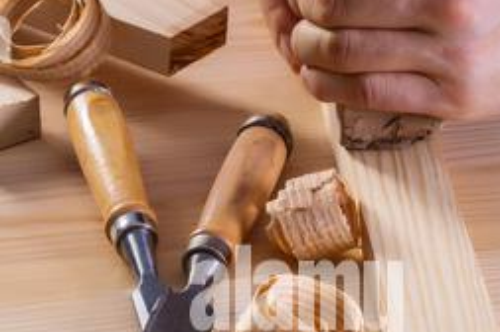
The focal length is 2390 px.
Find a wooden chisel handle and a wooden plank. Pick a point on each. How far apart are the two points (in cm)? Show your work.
Wooden chisel handle: at (105, 153), depth ≈ 142.0 cm
Wooden plank: at (433, 293), depth ≈ 132.7 cm
Gap in the image plane ≈ 20.7 cm
Depth gap = 142.0 - 132.7 = 9.3 cm
Total distance = sqrt(gap in the image plane^2 + depth gap^2) = sqrt(20.7^2 + 9.3^2) = 22.7 cm
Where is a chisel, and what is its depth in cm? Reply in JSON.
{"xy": [129, 220], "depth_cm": 137.2}
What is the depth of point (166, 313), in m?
1.31
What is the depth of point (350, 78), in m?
1.43
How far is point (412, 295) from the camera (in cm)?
132.5
